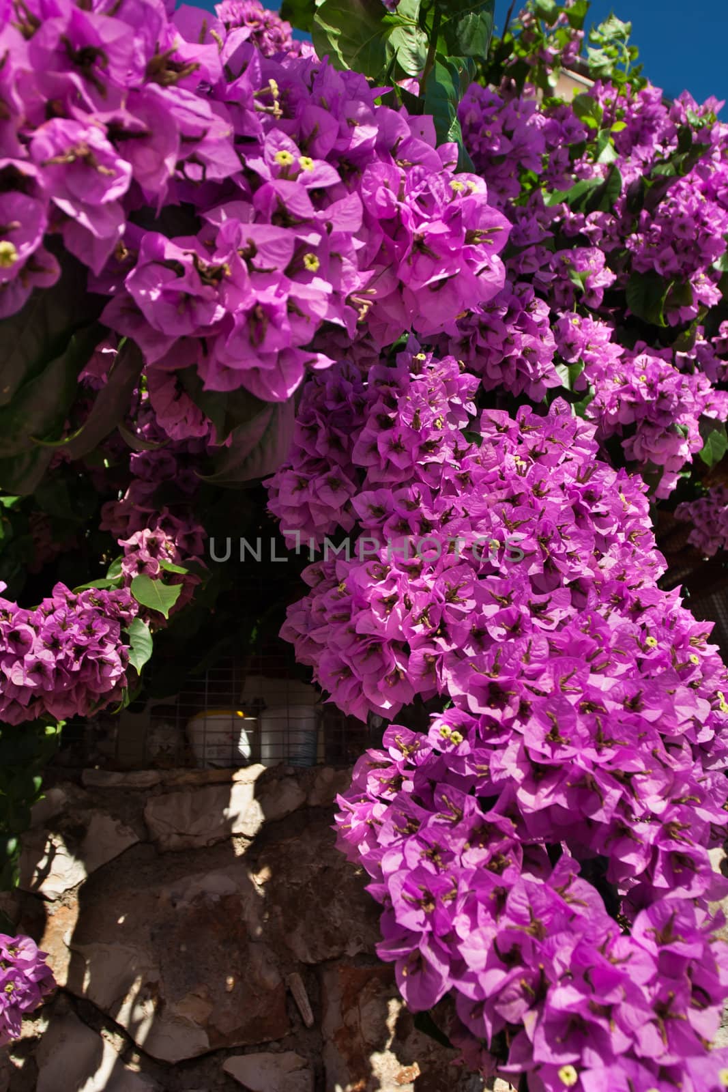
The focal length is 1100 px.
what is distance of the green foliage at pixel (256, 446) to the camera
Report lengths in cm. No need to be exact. 73 centimetres.
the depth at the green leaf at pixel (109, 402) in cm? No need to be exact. 68 centimetres.
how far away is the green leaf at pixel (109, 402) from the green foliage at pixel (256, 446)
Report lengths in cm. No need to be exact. 10 centimetres.
